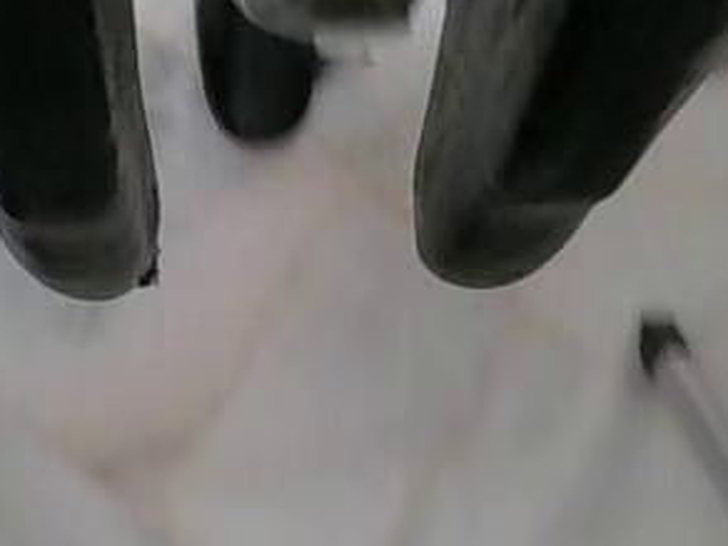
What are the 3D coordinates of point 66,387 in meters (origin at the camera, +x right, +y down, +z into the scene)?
(-0.186, 0.071, 0.603)

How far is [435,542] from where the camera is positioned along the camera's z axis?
2.140 ft

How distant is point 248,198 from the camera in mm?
624

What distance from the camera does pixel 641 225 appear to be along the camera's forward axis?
678 millimetres

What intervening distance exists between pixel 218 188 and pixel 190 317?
0.082 m

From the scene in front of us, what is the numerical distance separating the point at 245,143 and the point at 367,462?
21.6 centimetres

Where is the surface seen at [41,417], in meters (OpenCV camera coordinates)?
(-0.201, 0.090, 0.600)

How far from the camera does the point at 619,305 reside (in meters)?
0.673

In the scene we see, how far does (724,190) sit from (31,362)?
45.9cm

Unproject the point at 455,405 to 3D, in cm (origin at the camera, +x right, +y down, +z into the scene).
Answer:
(5.7, 8.5, 65.3)

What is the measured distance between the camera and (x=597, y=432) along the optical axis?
0.672 metres

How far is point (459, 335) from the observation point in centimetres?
65.3

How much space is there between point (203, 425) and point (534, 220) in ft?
1.808

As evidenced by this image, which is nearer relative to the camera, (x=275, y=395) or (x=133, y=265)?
(x=133, y=265)

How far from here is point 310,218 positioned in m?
0.633

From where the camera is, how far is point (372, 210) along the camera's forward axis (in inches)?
25.26

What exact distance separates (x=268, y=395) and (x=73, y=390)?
122mm

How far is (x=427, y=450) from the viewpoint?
650 mm

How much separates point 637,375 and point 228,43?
0.336 m

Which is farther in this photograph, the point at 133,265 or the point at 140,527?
the point at 140,527
